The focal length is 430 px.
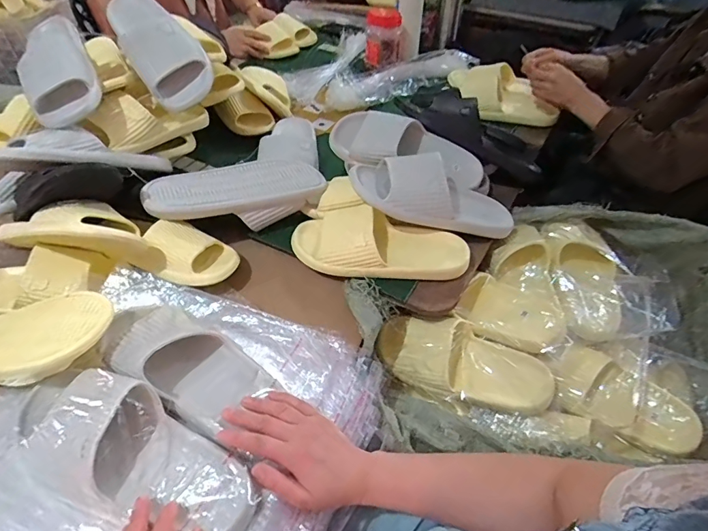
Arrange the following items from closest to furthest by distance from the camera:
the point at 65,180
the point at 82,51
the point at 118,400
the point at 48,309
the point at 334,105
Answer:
1. the point at 118,400
2. the point at 48,309
3. the point at 65,180
4. the point at 82,51
5. the point at 334,105

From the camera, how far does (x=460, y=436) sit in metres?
0.549

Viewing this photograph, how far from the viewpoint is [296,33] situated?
1285 millimetres

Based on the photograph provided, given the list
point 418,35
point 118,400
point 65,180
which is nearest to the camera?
point 118,400

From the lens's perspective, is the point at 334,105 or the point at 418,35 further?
the point at 418,35

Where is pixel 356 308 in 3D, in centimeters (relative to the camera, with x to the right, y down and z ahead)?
(0.4, 6.1, 61.4)

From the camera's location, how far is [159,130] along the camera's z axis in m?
0.714

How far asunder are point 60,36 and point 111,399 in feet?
1.873

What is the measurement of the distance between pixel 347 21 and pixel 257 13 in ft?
0.947

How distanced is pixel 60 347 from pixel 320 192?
424 millimetres

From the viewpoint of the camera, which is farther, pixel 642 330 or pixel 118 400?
pixel 642 330

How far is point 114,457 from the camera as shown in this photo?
1.377 feet

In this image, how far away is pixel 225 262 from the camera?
641mm

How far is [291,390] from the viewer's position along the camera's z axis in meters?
0.530

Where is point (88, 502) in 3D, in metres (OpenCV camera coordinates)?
(-0.254, 0.227, 0.411)

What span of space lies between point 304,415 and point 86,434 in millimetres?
215

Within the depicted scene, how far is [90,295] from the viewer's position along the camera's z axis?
0.511 meters

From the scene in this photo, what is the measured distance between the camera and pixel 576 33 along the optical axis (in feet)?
3.650

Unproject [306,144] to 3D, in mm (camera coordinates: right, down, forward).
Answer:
(-92, -233, 830)

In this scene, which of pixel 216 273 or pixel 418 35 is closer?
pixel 216 273

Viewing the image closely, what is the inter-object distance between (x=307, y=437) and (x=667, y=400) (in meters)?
0.498

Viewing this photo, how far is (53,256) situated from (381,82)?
84.5cm

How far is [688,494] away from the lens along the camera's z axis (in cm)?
28.9
